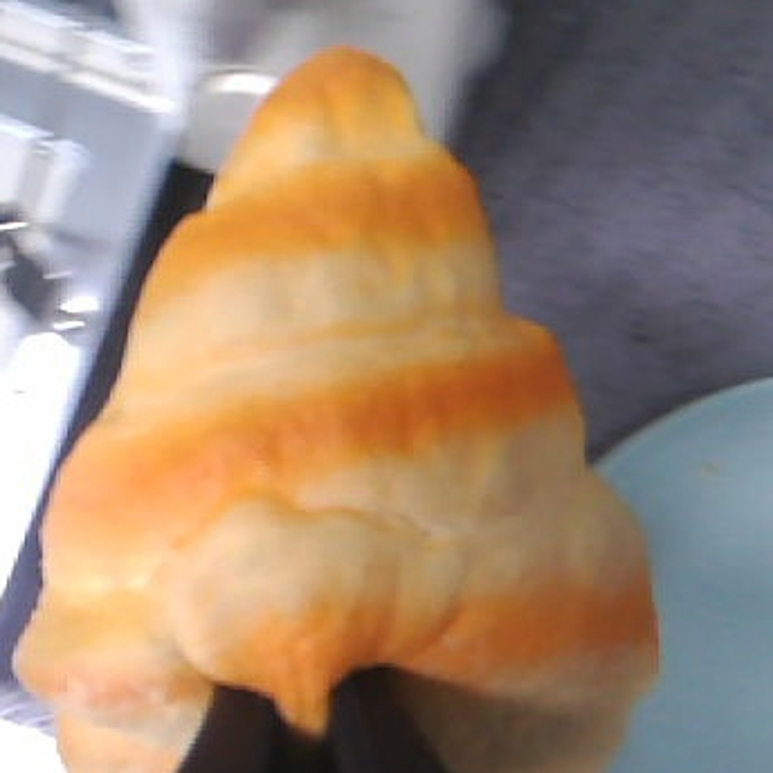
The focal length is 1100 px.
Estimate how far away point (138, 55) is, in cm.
29.3
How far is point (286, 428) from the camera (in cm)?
12.5
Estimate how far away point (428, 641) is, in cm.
12.2
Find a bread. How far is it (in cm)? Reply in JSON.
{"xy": [329, 477], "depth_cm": 12.3}
